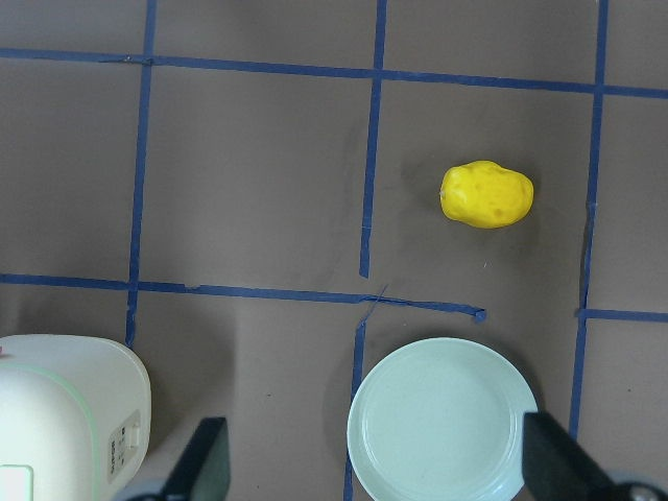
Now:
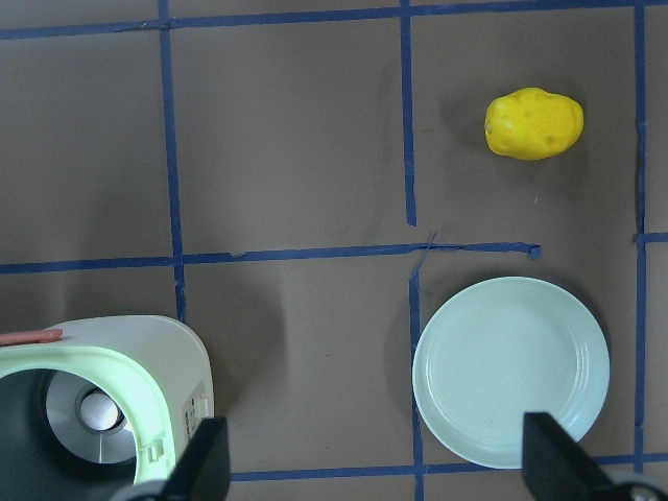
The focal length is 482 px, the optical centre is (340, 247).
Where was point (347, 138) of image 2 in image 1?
[310, 186]
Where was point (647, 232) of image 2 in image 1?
[589, 308]
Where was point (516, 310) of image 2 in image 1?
[455, 370]
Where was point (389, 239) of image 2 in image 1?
[341, 288]
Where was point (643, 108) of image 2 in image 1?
[594, 189]
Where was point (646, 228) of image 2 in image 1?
[588, 304]
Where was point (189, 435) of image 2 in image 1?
[113, 465]
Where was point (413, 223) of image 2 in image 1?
[365, 275]
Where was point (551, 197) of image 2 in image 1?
[499, 265]
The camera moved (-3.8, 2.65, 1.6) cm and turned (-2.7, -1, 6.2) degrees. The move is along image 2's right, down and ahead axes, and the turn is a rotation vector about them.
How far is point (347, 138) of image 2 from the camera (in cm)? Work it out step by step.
In image 1: (310, 186)
Lens distortion: small
With the camera's turn undone = (310, 186) rotated by (2.7, 1, -6.2) degrees = (311, 166)
Shift in x = 311 - 347 = -36 px
Pixels from centre = 311 - 340 = -29 px
Depth = (focal length * move right - pixels from centre * move ahead) / shift = (482 * (-3.8) - (-29) * 1.6) / (-36) = (-1831.6 - (-46.4)) / (-36) = -1785.2 / (-36) = 49.6 cm
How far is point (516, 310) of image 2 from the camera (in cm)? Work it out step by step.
In image 1: (455, 370)
Lens distortion: small
With the camera's turn undone = (455, 370) rotated by (2.7, 1, -6.2) degrees = (474, 333)
Shift in x = 474 - 516 = -42 px
Pixels from centre = 474 - 340 = 134 px
Depth = (focal length * move right - pixels from centre * move ahead) / shift = (482 * (-3.8) - 134 * 1.6) / (-42) = (-1831.6 - 214.4) / (-42) = -2046 / (-42) = 48.7 cm
